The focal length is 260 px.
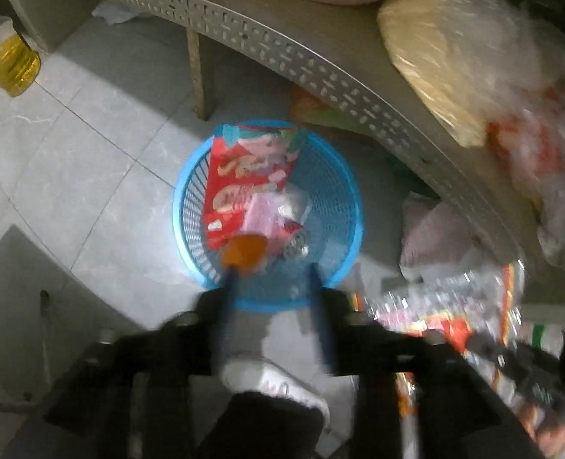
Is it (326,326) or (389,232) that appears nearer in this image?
(326,326)

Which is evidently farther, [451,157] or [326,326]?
[451,157]

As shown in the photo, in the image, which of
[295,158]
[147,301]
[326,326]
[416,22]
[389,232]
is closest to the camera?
[326,326]

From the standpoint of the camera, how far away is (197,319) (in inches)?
3.46

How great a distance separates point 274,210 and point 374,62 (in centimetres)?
23.8

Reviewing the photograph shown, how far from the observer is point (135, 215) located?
1.557 ft

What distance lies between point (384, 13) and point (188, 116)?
45.7 centimetres

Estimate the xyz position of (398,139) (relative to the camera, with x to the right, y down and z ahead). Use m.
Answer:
(0.119, -0.088, 0.233)

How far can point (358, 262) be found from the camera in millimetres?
573

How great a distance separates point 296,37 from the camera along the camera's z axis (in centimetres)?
18.1

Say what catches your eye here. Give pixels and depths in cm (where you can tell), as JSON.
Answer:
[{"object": "blue plastic basket", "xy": [183, 201], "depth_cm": 30.3}, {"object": "perforated metal shelf", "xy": [271, 40], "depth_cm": 19.0}, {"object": "red snack bag", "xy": [246, 188], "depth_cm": 36.0}, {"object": "orange scrap", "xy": [244, 254]}]

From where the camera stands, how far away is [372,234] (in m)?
0.586

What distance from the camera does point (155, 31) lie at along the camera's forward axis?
1.620 ft

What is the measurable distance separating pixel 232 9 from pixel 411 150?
0.737 ft

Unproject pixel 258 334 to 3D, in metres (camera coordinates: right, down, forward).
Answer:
(-0.049, 0.222, 0.514)

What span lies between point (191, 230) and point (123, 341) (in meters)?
0.262

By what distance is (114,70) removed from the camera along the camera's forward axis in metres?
0.469

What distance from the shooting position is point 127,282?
462 millimetres
